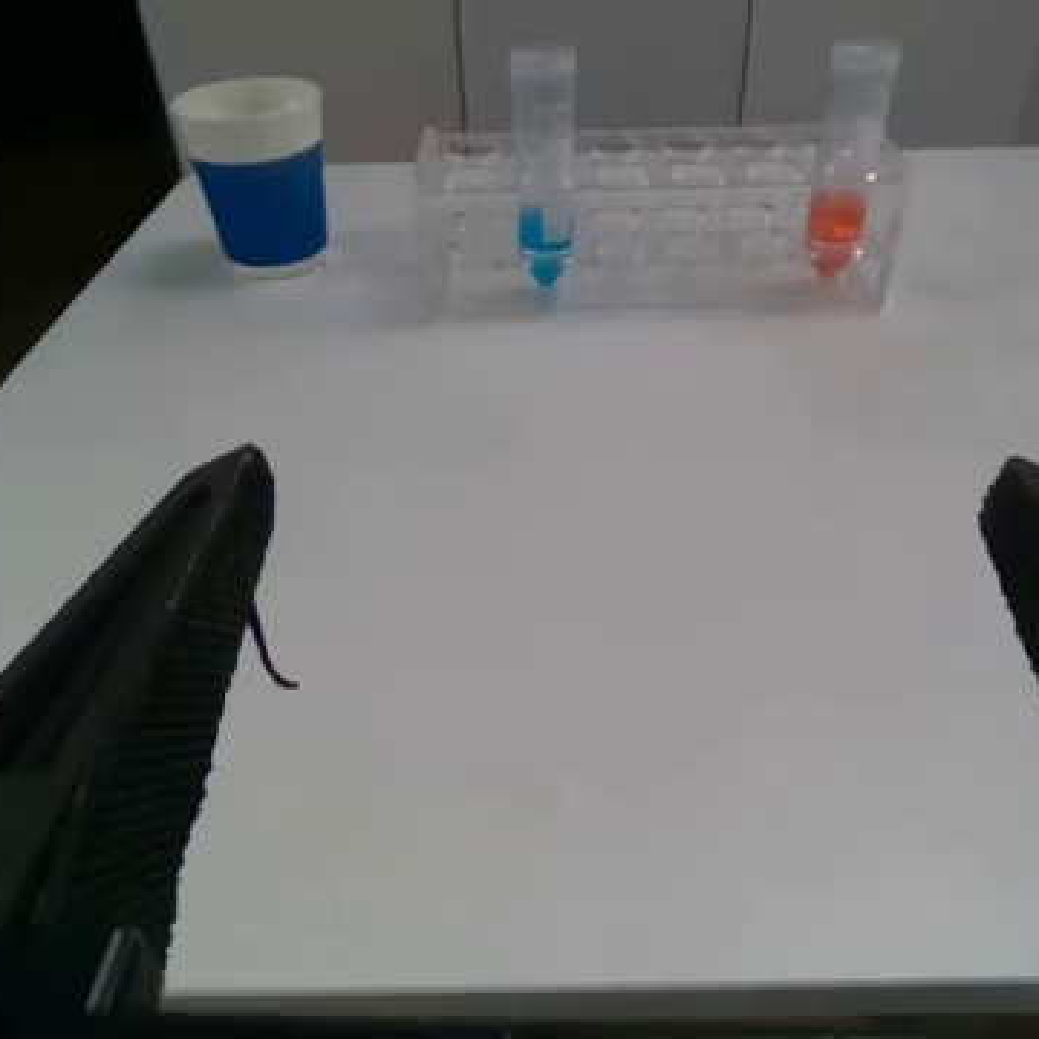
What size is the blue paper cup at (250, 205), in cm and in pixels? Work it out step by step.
Real span ≈ 10.7 cm
Opposite edges: (245, 79), (254, 275)
Span in pixels = √((254 − 245)² + (275 − 79)²) = 196 px
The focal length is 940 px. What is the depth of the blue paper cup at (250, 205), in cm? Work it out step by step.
Depth = focal length × real span / span in pixels = 940 × 10.7 / 196 = 51.3 cm
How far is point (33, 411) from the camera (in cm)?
43.0
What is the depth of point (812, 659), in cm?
30.0
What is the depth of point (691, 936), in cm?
23.2
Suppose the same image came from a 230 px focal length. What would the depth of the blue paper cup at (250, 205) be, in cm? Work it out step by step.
Depth = focal length × real span / span in pixels = 230 × 10.7 / 196 = 12.6 cm
